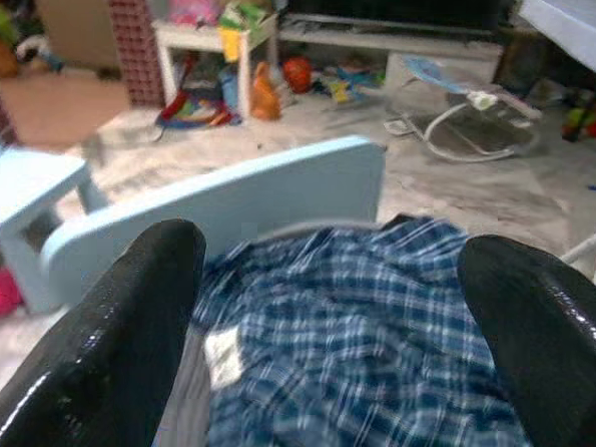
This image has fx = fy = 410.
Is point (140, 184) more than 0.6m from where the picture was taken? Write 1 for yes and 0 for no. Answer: 1
